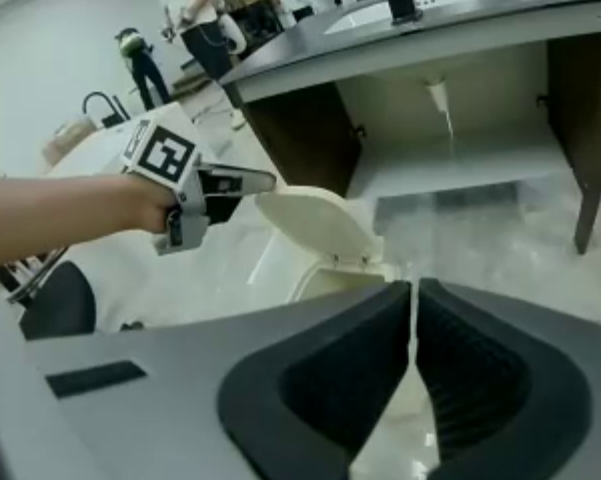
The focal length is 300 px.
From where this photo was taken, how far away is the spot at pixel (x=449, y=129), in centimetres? 93.6 cm.
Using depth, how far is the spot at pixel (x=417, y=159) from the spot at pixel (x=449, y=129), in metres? 0.170 m.
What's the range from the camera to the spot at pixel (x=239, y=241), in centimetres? 159.6 cm.
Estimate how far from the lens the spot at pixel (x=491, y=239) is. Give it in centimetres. 87.1 cm.
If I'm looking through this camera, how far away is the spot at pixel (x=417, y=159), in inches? 38.1 in.
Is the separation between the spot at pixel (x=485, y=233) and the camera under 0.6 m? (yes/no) No.
